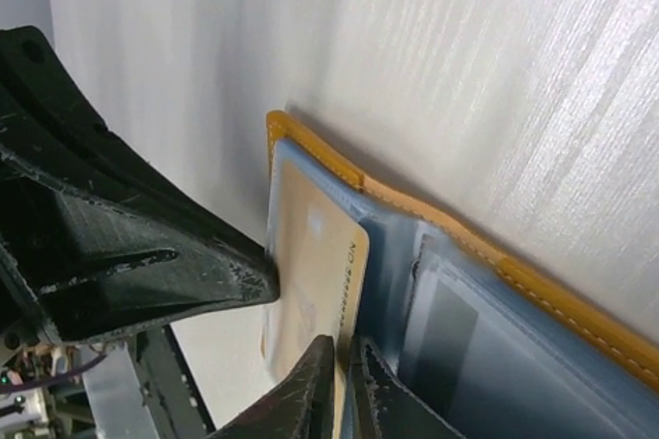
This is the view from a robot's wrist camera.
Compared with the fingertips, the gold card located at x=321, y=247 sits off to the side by 0.2 inches to the left.
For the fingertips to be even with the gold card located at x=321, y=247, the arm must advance 0.8 inches.
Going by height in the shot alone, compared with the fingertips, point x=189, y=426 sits lower.
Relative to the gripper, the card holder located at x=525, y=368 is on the right.
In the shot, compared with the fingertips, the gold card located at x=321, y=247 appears higher.
